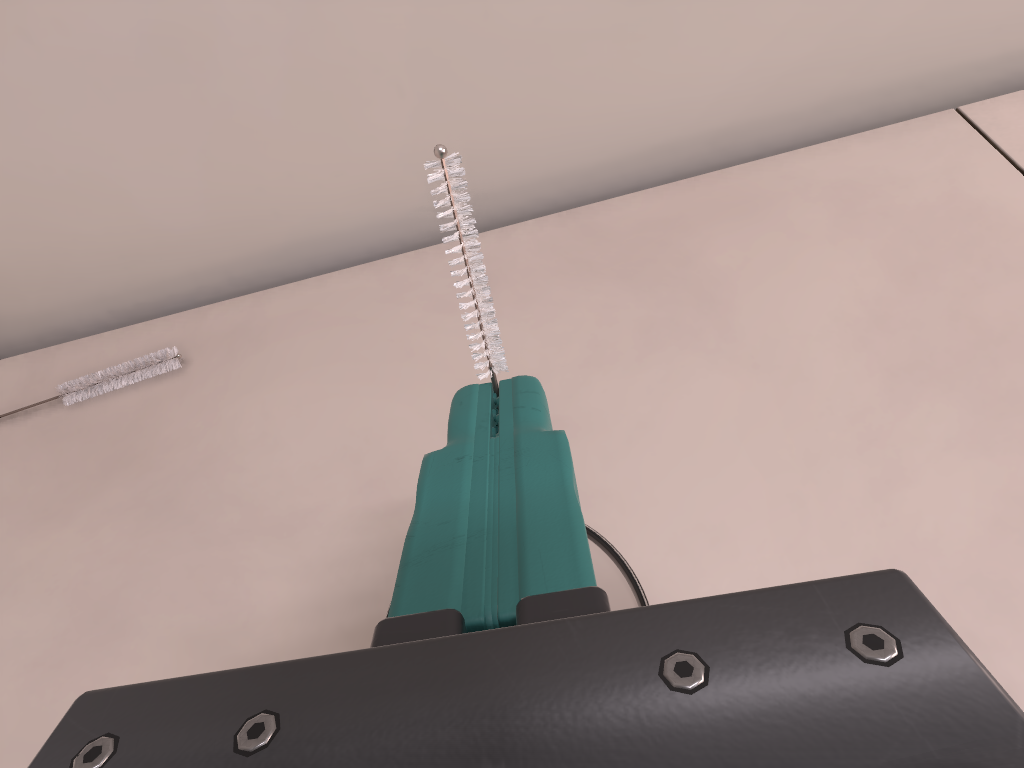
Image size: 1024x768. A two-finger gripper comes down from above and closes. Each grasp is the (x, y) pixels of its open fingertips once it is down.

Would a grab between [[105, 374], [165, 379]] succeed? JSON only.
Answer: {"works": false, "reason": "slips"}

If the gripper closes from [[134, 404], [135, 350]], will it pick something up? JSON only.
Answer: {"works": true}

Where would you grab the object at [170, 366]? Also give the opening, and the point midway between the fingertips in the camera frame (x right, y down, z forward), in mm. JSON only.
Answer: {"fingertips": [[124, 402], [127, 357]], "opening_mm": 35, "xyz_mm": [-238, -3, 360]}

